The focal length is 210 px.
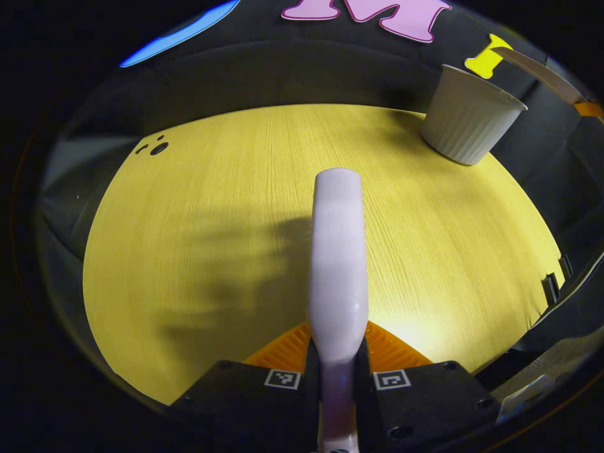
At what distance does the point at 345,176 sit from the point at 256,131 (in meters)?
0.33

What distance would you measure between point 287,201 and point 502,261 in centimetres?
38.7

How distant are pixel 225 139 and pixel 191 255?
28.2cm

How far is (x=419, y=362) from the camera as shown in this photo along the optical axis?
2.46 inches

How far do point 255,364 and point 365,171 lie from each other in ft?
1.05

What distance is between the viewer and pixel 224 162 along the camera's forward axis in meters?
0.33

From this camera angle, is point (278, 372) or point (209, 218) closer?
point (278, 372)

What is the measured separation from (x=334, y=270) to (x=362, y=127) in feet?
1.34

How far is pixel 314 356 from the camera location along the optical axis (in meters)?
0.09

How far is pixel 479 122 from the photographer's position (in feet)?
0.73

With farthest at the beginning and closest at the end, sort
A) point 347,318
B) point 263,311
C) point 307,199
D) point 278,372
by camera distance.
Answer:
1. point 307,199
2. point 263,311
3. point 347,318
4. point 278,372

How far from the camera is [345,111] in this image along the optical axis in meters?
0.42

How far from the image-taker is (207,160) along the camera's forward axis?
33.1cm

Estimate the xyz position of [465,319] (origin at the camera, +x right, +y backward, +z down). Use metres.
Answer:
(0.214, -0.176, 0.147)

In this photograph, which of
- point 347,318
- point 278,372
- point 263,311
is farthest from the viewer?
point 263,311

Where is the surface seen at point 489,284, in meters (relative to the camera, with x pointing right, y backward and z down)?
(0.285, -0.198, 0.105)

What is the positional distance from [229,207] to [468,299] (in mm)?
370

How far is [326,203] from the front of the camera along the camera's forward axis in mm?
131

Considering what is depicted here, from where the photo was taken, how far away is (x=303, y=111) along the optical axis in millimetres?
426

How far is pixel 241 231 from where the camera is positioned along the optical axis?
24.9 cm

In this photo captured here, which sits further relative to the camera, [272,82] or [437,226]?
[272,82]

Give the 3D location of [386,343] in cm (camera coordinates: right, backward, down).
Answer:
(4.4, -8.7, 7.5)

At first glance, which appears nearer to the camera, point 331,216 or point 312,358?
point 312,358
